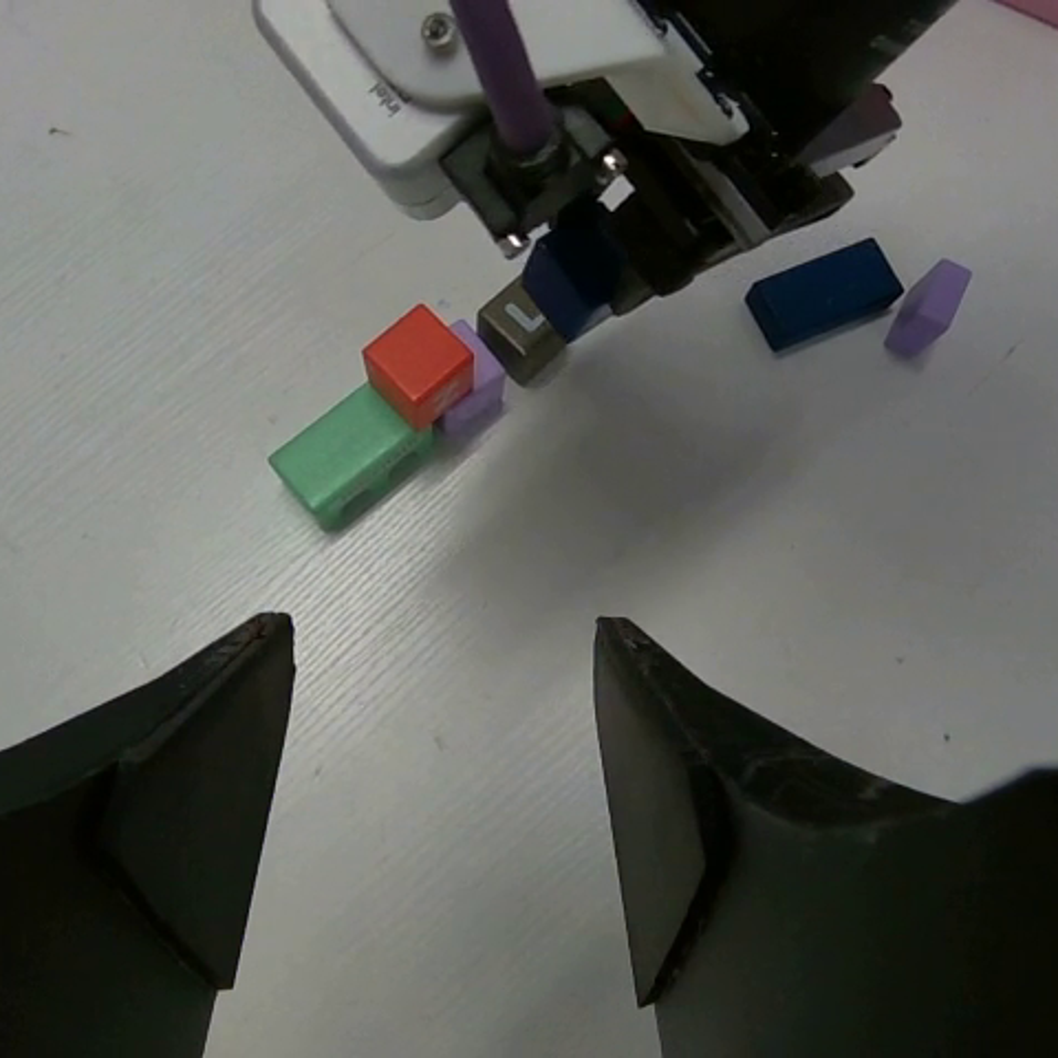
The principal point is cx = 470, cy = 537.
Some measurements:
quick one: x, y, z of the green bar from the camera in meters? axes x right, y down, z forward.
Answer: [-0.044, -0.034, 0.337]
